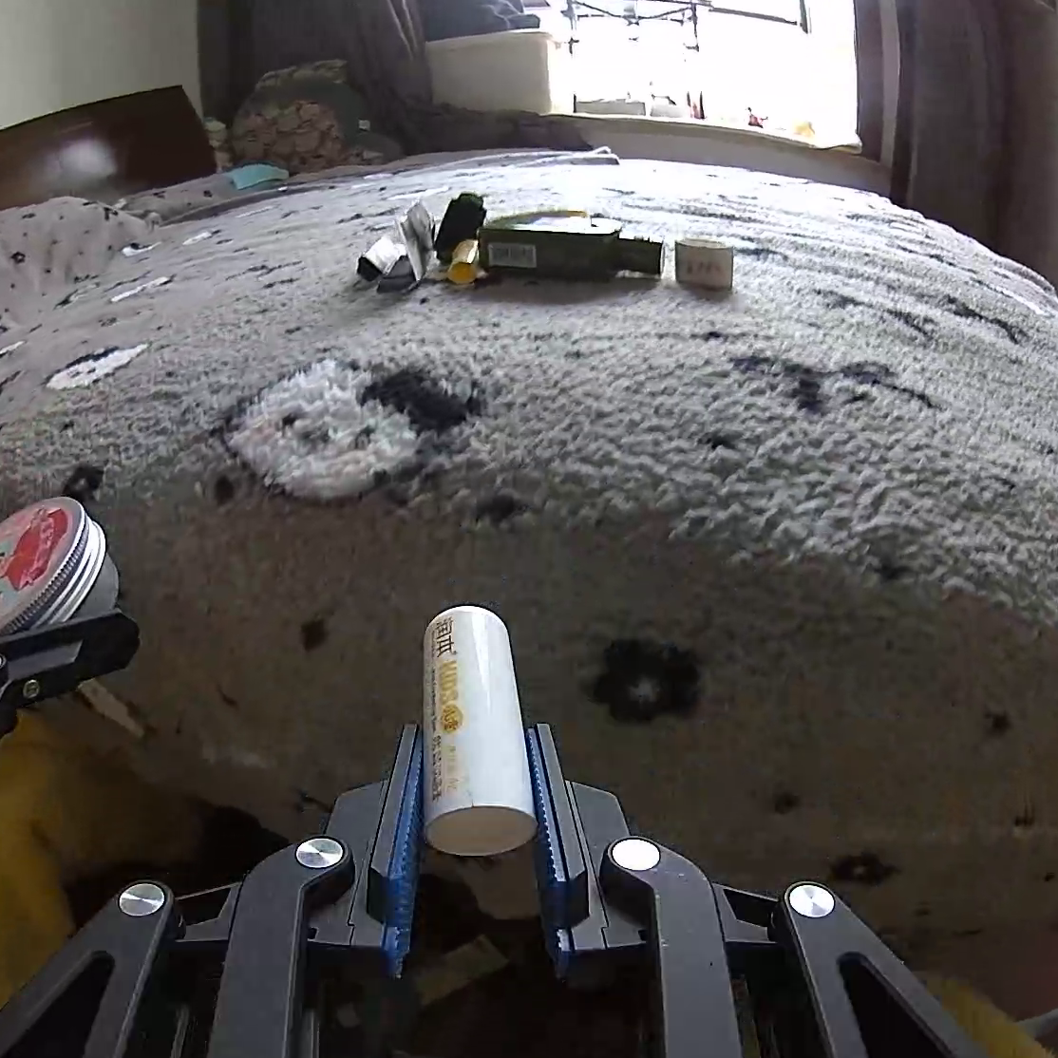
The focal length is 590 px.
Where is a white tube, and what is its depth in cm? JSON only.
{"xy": [479, 802], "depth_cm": 9.2}
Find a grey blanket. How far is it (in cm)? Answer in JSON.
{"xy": [853, 562], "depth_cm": 12.9}
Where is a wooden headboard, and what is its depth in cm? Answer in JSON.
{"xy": [146, 146], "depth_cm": 112.0}
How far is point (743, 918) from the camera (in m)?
0.067
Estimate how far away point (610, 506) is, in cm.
15.3
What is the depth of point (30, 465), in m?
0.239
